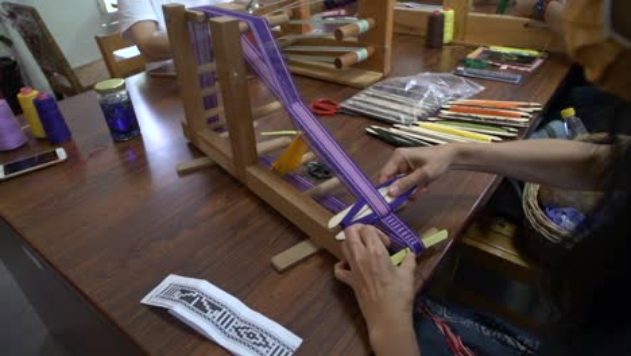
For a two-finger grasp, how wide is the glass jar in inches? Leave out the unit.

2.4

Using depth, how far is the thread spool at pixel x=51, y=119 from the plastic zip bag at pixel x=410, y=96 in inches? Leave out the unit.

29.9

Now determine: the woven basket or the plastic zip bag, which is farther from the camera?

plastic zip bag

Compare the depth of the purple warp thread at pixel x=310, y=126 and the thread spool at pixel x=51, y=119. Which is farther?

thread spool

